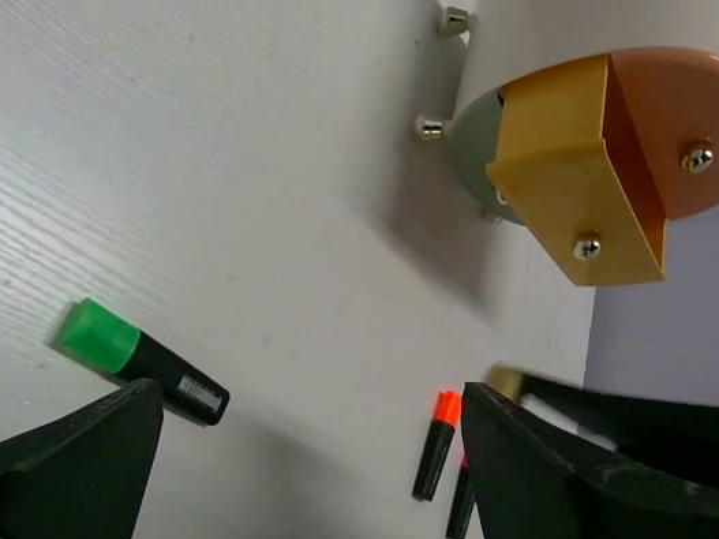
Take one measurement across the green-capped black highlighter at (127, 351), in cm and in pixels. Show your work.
Physical size ≈ 10.3 cm
Opposite edges: (66, 319), (226, 405)
Size in pixels = √((226 - 66)² + (405 - 319)²) = 182 px
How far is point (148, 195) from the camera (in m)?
0.30
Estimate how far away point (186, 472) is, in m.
0.32
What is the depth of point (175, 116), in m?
0.31
